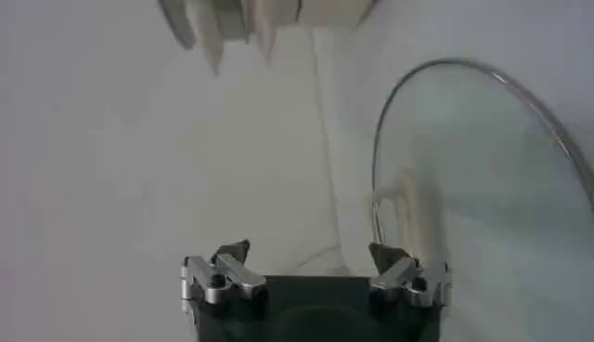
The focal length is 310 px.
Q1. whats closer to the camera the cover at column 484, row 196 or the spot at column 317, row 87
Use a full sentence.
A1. Between the cover at column 484, row 196 and the spot at column 317, row 87, the lens is nearest to the cover at column 484, row 196.

